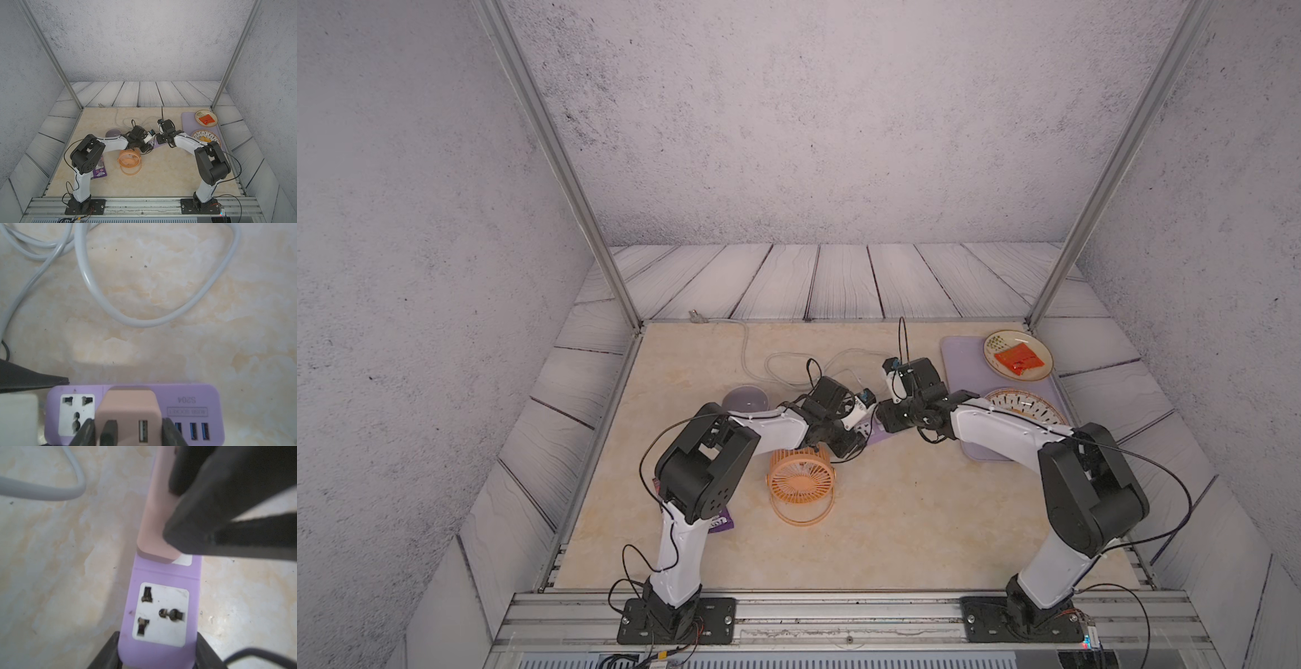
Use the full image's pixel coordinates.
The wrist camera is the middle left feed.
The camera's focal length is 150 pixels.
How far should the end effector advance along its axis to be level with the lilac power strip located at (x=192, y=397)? 0.021 m.
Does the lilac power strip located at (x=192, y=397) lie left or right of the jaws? Right.
